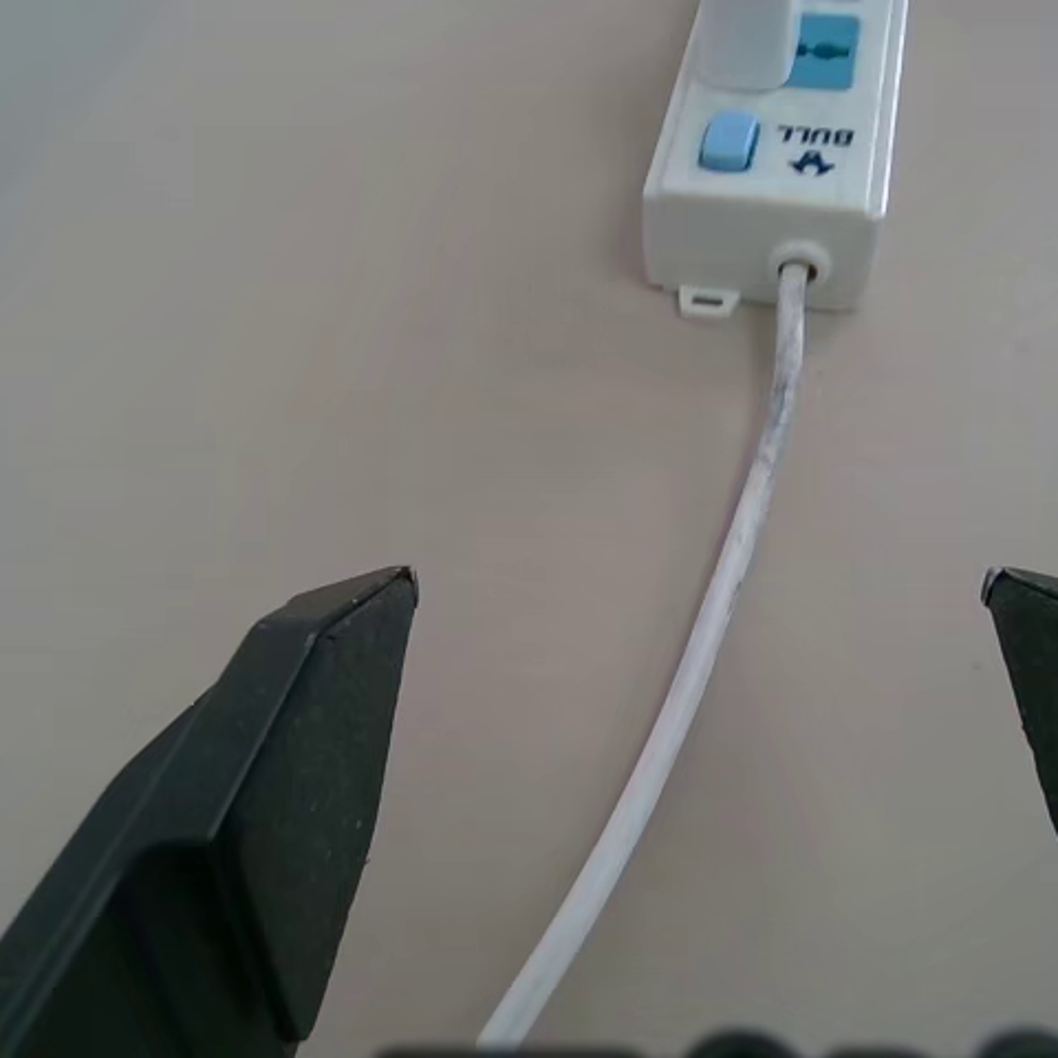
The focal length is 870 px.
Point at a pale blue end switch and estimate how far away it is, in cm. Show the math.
Location: (732, 133)
Edges: (703, 136), (755, 146)
Apparent span = √((755 - 703)² + (146 - 136)²) = 53 px
Physical span ≈ 1.2 cm
Distance = focal length · physical span / apparent span = 870 · 1.2 / 53 = 19.7 cm
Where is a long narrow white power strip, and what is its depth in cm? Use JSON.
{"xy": [585, 902], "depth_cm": 15.2}
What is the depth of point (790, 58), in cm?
21.1
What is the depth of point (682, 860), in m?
0.159
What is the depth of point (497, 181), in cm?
26.0
